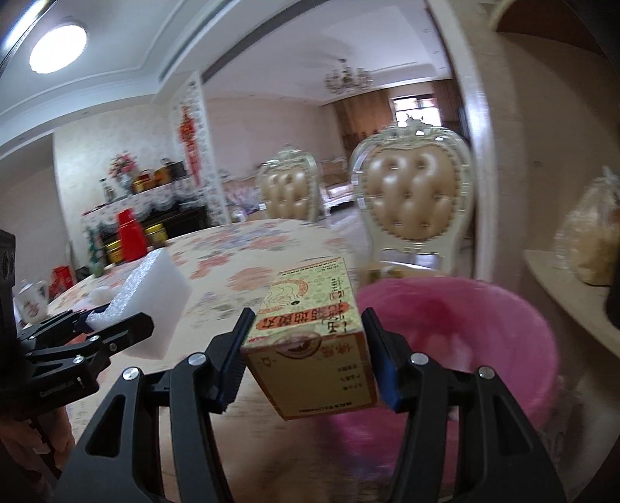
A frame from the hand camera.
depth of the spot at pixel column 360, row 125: 499 centimetres.
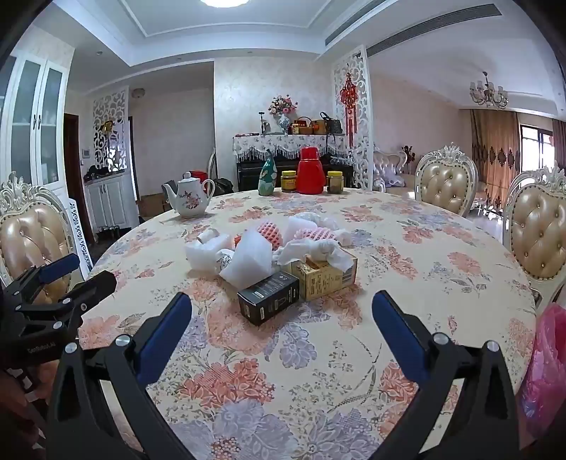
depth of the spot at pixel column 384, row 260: 42 centimetres.
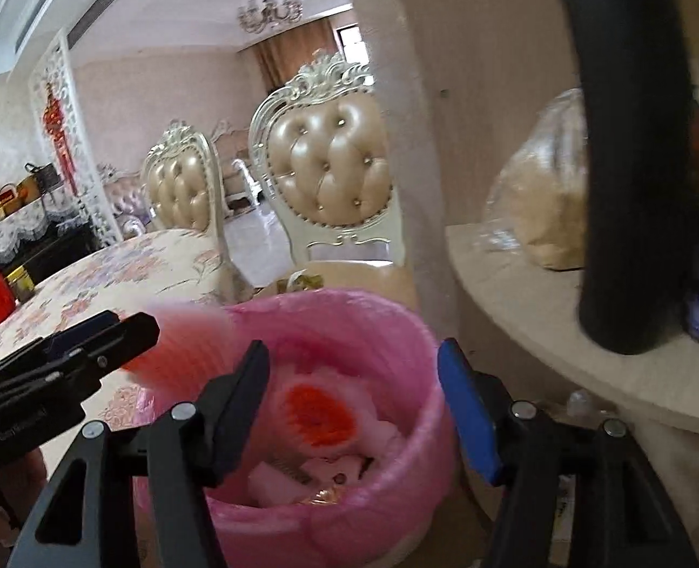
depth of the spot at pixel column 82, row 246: 219 centimetres.
